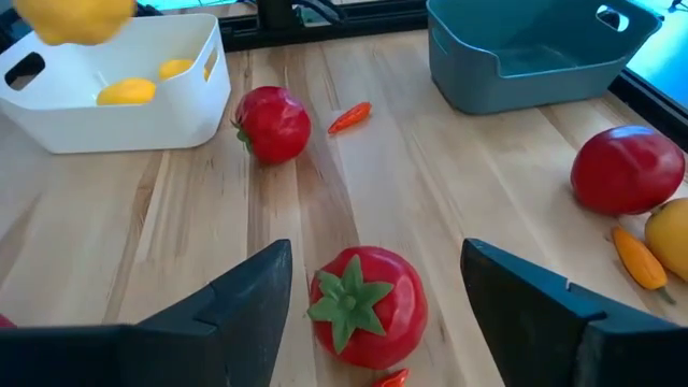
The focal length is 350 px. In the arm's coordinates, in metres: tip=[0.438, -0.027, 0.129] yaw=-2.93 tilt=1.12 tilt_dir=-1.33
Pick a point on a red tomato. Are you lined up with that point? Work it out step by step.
Red tomato: pixel (366, 303)
Going straight down, the gripper lands at: (378, 353)
Error right in the picture ≈ -0.005 m
Error up in the picture ≈ 0.019 m
Picture right, in the arm's axes = (cos(yaw), sin(yaw)) = (cos(-2.93), sin(-2.93)) = (-0.978, -0.210)
Picture up, in the arm's axes = (-sin(yaw), cos(yaw)) = (0.210, -0.978)
Move = error right · picture right + error up · picture up = -0.005 · (-0.978, -0.210) + 0.019 · (0.210, -0.978) = (0.009, -0.018) m
Target = tip + move = (0.438, -0.027) + (0.009, -0.018) = (0.447, -0.045) m
Length of the move = √(0.009² + (-0.018)²) = 0.02012 m
Lined up (within 0.02 m)? 0.02012 ≥ 0.02, so no
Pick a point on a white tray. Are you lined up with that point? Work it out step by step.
White tray: pixel (118, 118)
Going straight down, the gripper lands at: (378, 353)
Error right in the picture ≈ -0.226 m
Error up in the picture ≈ 0.204 m
Picture right, in the arm's axes = (cos(yaw), sin(yaw)) = (cos(-2.93), sin(-2.93)) = (-0.978, -0.210)
Picture up, in the arm's axes = (-sin(yaw), cos(yaw)) = (0.210, -0.978)
Move = error right · picture right + error up · picture up = -0.226 · (-0.978, -0.210) + 0.204 · (0.210, -0.978) = (0.264, -0.152) m
Target = tip + move = (0.438, -0.027) + (0.264, -0.152) = (0.702, -0.179) m
Length of the move = √(0.264² + (-0.152)²) = 0.305 m
Lined up (within 0.02 m)? 0.305 ≥ 0.02, so no
